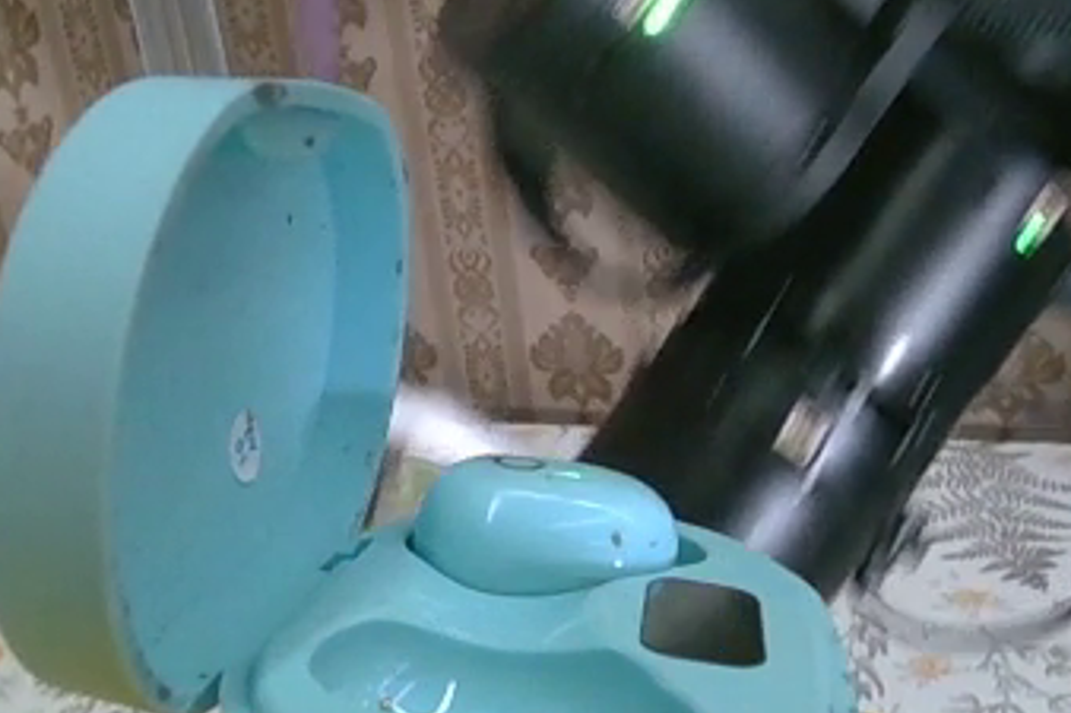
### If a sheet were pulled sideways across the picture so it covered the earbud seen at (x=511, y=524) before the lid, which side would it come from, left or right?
right

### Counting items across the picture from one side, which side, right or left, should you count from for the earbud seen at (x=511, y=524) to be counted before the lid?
right

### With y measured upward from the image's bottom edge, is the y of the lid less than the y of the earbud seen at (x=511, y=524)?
no

